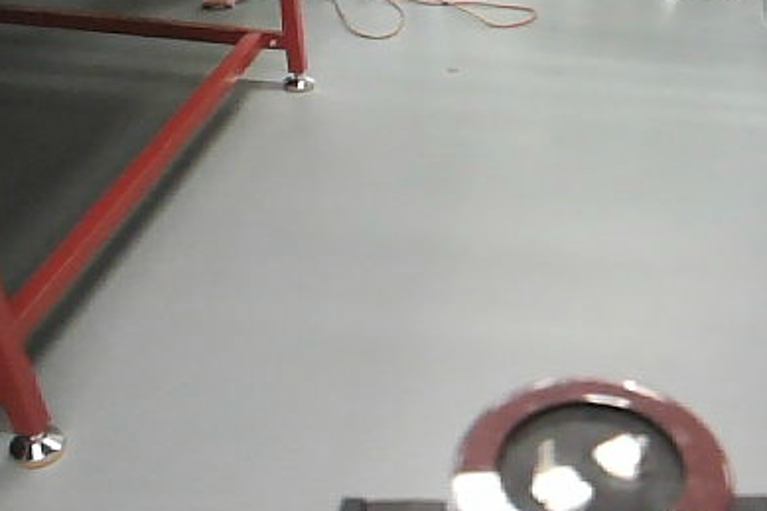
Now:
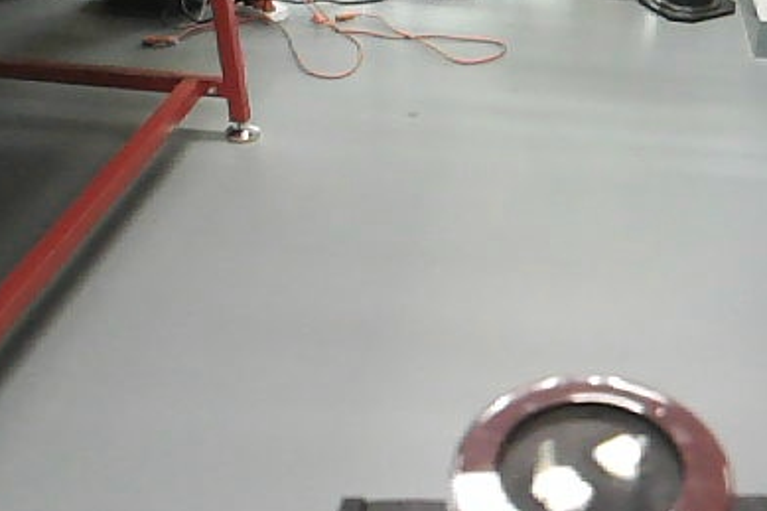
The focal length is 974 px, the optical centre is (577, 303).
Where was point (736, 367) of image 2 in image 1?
[748, 284]
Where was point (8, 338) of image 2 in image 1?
[101, 248]
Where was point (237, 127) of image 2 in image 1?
[294, 77]
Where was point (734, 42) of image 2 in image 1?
[749, 11]
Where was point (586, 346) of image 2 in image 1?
[613, 264]
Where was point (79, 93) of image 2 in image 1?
[149, 48]
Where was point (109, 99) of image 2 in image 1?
[176, 54]
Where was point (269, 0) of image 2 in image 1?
out of view
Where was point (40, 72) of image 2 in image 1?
[116, 25]
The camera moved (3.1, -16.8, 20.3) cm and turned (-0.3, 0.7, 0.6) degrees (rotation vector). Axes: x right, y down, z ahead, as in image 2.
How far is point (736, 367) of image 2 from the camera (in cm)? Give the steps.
Same point in image 1: (748, 284)
Lens distortion: small
With the camera's turn undone = (748, 284) rotated by (0.3, -0.7, -0.6) degrees = (736, 277)
Parallax in y = 277 - 367 = -90 px
Pixels from centre = 277 - 303 = -26 px
Depth = (focal length * move down - pixels from centre * move ahead) / parallax = (974 * (-16.8) - (-26) * 20.3) / (-90) = (-16363.2 - (-527.8)) / (-90) = -15835.4 / (-90) = 175.9 cm
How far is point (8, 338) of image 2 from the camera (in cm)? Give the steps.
Same point in image 1: (101, 248)
Lens distortion: small
With the camera's turn undone = (101, 248) rotated by (0.3, -0.7, -0.6) degrees = (85, 248)
Parallax in y = 248 - 338 = -90 px
Pixels from centre = 248 - 303 = -55 px
Depth = (focal length * move down - pixels from centre * move ahead) / parallax = (974 * (-16.8) - (-55) * 20.3) / (-90) = (-16363.2 - (-1116.5)) / (-90) = -15246.7 / (-90) = 169.4 cm
